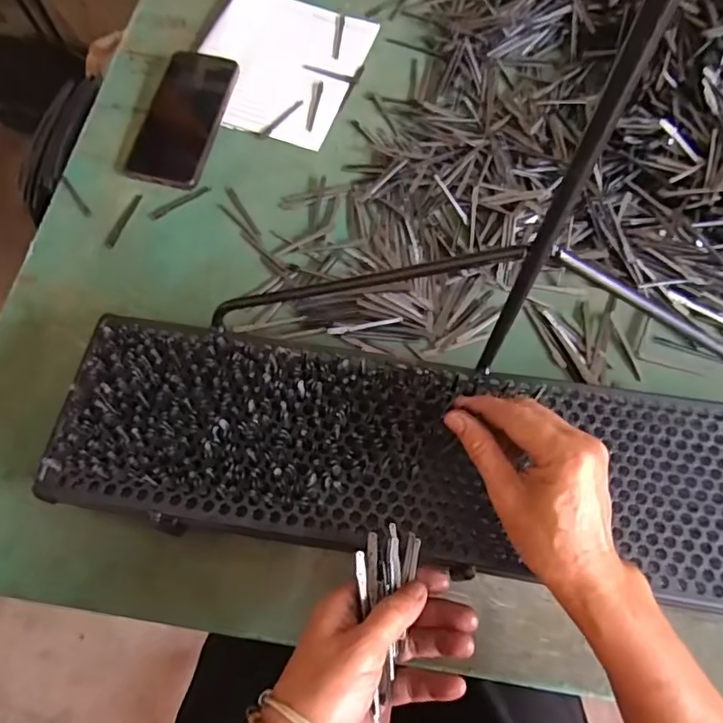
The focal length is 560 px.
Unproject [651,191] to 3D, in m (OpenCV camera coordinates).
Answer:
(0.282, -0.166, 0.543)

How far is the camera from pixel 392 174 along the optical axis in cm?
57.4

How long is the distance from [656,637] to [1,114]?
1593mm

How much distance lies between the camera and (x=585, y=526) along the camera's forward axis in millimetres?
302

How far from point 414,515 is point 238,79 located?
1.661 feet

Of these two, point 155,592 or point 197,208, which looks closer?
point 155,592

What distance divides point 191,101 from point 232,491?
0.435 meters

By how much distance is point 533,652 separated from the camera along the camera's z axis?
408 millimetres

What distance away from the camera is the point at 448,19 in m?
0.667

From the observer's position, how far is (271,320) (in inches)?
20.27

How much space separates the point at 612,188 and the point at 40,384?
573mm

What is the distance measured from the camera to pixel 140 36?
65.8 cm

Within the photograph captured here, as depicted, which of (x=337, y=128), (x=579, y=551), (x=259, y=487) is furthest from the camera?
(x=337, y=128)

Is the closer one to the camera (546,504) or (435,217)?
(546,504)

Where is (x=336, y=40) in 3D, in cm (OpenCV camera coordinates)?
(-2.9, -37.3, 65.8)

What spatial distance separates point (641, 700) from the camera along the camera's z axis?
0.934 feet

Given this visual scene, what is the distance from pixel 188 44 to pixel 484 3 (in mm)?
349

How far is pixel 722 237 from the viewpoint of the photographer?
20.27 inches

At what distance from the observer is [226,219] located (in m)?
0.559

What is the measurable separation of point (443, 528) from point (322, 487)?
8.7cm

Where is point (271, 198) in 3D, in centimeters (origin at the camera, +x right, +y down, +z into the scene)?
(-9.2, -16.5, 57.3)

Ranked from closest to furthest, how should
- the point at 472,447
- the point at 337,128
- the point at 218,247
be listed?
the point at 472,447
the point at 218,247
the point at 337,128

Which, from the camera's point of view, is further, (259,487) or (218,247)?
(218,247)
